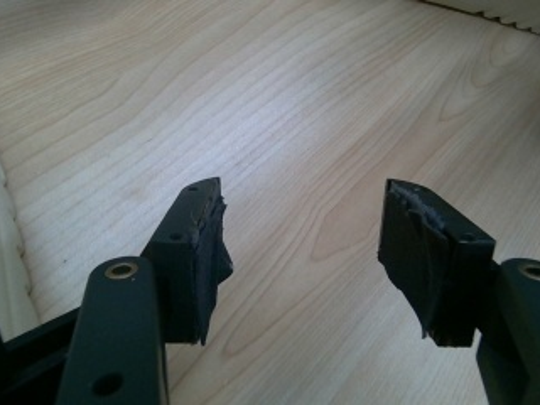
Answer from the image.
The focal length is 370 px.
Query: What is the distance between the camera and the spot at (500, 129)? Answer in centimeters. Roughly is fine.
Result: 24
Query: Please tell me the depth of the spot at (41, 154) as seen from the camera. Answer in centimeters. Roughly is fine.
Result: 16
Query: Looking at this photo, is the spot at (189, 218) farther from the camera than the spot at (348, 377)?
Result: No.
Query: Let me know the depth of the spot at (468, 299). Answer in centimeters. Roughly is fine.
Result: 8
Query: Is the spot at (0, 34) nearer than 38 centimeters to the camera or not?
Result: Yes.
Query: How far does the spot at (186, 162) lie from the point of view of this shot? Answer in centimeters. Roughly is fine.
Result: 17
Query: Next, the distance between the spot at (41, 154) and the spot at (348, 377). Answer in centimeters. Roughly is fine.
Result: 17
